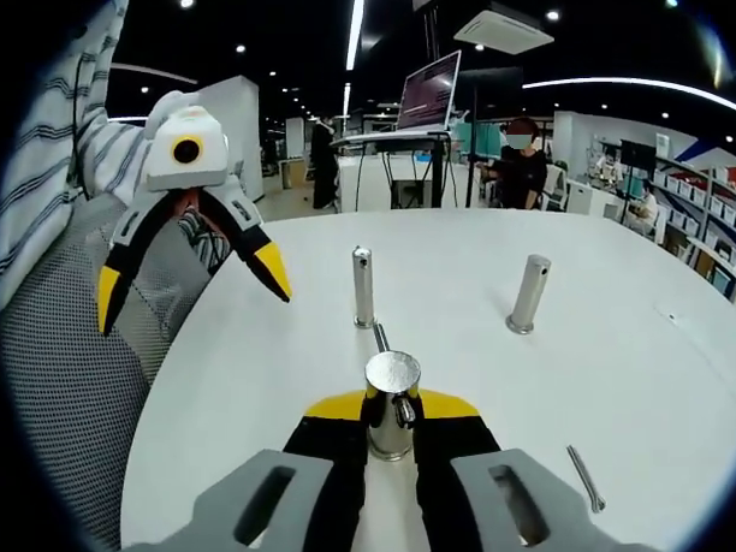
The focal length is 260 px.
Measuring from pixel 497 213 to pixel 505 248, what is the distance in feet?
0.753

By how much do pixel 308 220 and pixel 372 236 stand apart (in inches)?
6.29

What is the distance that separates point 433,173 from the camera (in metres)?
0.763

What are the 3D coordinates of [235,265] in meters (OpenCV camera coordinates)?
(-0.184, -0.015, 0.320)

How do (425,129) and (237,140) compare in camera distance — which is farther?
(237,140)

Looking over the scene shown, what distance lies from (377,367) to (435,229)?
0.368 m

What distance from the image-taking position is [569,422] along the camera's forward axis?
0.102 meters

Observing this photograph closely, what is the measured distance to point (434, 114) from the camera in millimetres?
546

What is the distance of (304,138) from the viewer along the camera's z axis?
4.845 m

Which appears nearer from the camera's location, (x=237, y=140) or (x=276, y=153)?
(x=237, y=140)

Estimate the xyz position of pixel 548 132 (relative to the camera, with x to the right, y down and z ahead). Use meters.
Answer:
(3.813, -3.096, 3.787)

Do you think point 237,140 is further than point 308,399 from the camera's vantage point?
Yes

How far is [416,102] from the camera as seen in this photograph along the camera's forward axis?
0.638m

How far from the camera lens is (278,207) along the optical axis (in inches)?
146.47

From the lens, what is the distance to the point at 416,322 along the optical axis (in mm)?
205

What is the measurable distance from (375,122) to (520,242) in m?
5.413

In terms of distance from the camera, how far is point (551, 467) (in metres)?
0.081
